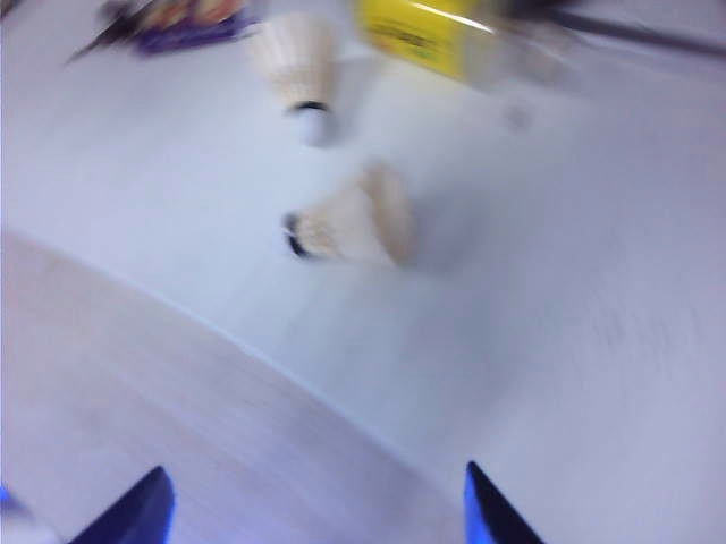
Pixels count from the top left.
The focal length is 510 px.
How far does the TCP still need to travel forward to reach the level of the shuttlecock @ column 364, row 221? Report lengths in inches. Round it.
Looks like 9 in.
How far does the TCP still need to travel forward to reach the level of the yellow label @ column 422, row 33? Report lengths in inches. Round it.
Looks like 12 in.
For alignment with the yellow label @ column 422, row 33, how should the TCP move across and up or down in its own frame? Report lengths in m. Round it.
Move 0.04 m right and 0.04 m up.
